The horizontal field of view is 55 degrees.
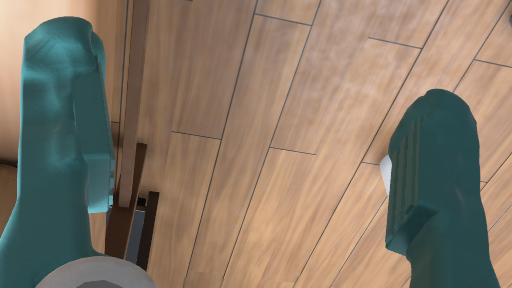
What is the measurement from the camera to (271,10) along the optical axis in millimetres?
1038

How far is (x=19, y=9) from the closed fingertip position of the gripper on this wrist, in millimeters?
89

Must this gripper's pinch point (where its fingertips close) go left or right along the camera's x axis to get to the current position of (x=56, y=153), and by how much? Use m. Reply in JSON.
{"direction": "left", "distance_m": 0.034}

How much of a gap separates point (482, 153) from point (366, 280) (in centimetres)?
66.8

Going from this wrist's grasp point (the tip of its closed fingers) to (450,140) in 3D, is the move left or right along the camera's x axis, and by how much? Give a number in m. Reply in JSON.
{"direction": "right", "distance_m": 0.043}

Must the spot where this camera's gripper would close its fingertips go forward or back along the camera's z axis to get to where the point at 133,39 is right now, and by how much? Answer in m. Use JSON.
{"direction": "forward", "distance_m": 0.707}

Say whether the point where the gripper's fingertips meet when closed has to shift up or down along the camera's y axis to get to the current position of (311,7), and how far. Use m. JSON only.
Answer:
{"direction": "up", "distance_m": 0.274}

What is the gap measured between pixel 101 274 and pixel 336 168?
132.5 cm

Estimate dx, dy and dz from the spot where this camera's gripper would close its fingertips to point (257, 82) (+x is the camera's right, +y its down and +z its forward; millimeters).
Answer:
(3, -132, 1041)

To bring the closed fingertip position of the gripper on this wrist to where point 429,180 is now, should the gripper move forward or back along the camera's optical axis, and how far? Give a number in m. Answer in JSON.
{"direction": "back", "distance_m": 0.023}

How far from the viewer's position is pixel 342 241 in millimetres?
1602

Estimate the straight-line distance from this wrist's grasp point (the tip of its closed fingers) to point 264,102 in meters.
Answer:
1.087

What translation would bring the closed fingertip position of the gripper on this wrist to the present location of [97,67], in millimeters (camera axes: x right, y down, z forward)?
(-33, -2, -22)

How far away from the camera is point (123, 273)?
0.068 meters

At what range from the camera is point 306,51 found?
3.635 feet

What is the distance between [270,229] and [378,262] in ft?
1.385

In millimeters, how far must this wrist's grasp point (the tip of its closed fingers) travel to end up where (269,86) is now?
1058

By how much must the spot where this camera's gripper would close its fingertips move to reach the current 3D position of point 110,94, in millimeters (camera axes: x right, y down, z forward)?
(-67, -9, 102)

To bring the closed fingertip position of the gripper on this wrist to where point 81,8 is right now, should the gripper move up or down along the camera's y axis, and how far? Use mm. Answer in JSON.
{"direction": "up", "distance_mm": 30}

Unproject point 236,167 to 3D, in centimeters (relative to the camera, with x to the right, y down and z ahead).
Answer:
(-5.4, 6.5, 135.8)
